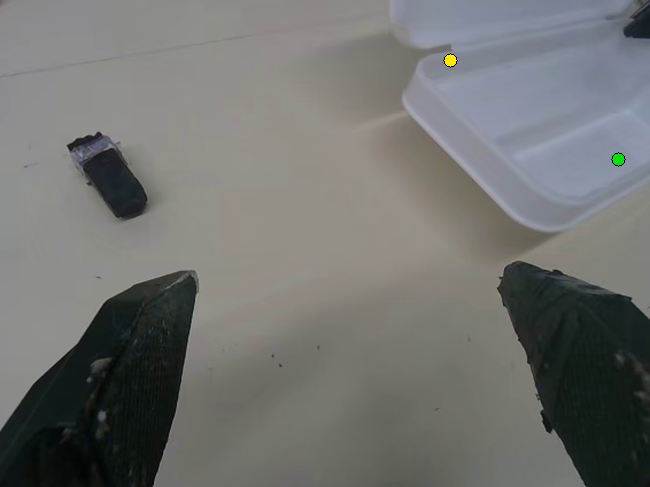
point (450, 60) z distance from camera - 21.9 centimetres
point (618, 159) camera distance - 23.6 centimetres
